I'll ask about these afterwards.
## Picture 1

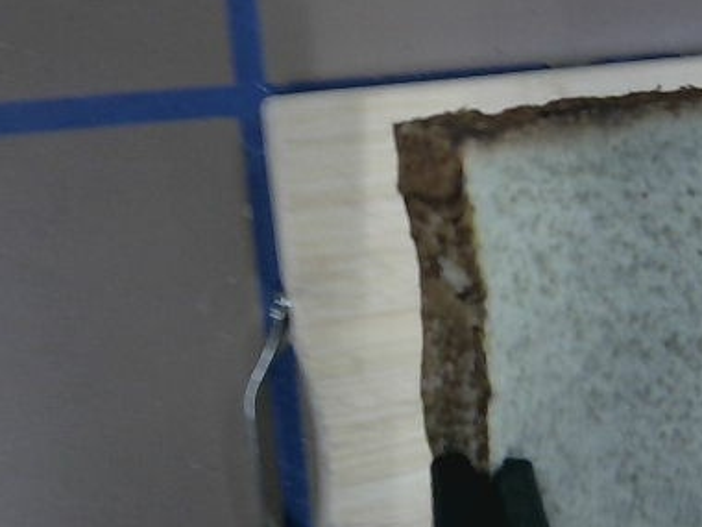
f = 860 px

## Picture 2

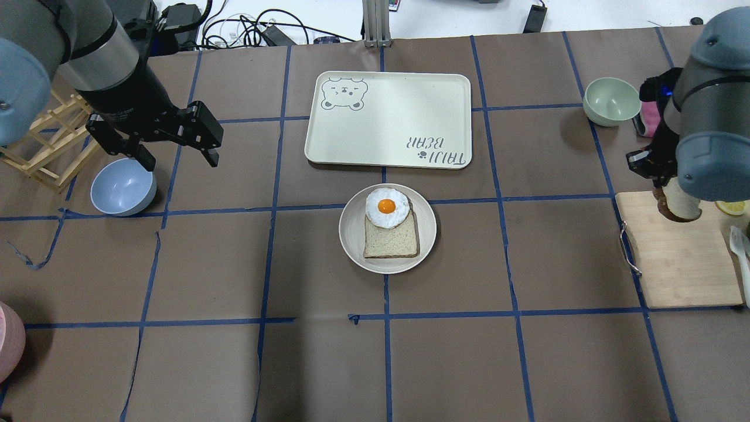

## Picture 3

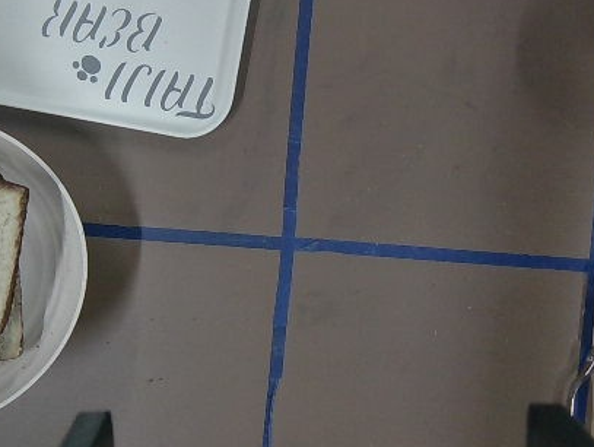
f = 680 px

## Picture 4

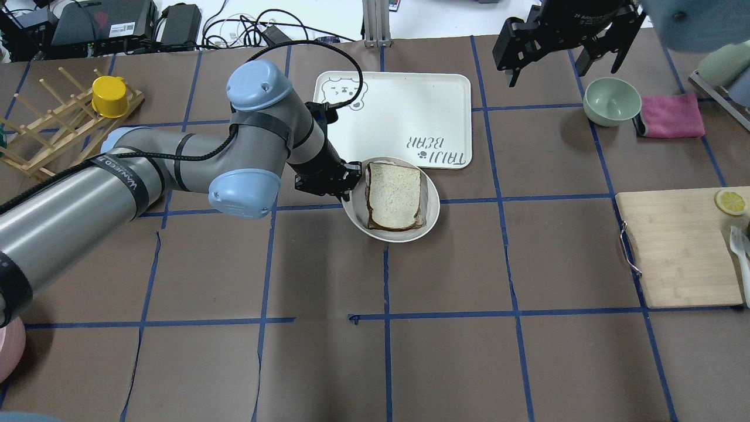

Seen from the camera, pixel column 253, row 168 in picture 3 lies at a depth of 20 in.
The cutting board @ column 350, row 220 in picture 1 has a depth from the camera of 12 in.
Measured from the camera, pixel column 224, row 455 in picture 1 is 12 in away.
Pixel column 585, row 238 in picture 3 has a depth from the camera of 21 in.
